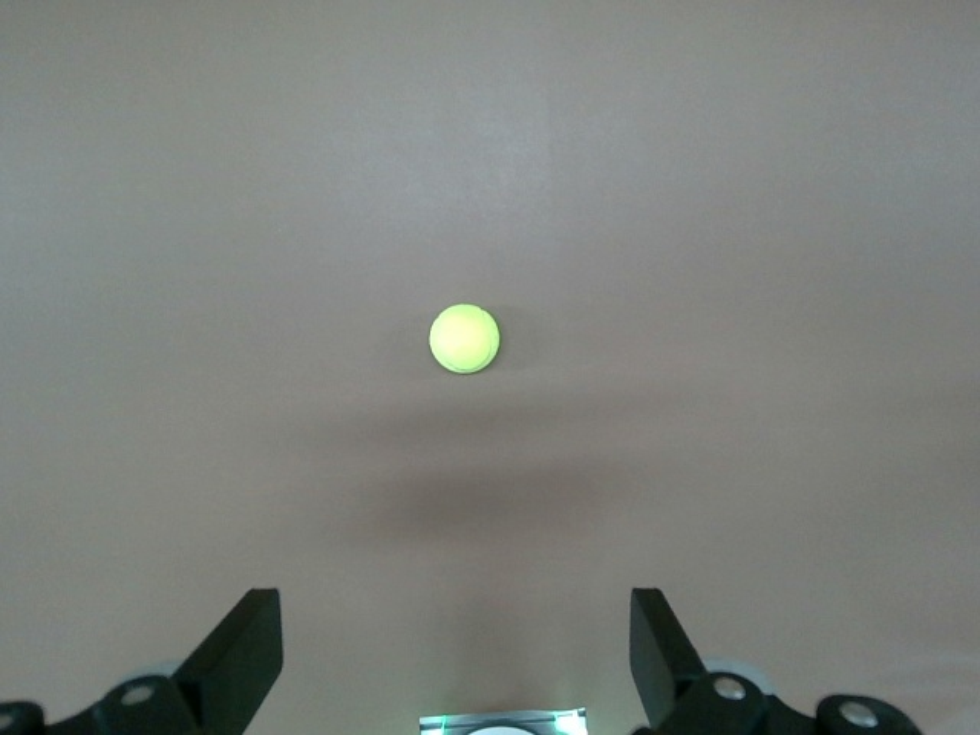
Question: Can you confirm the jaws are lined up with the tennis ball to within 1 inch?
Answer: no

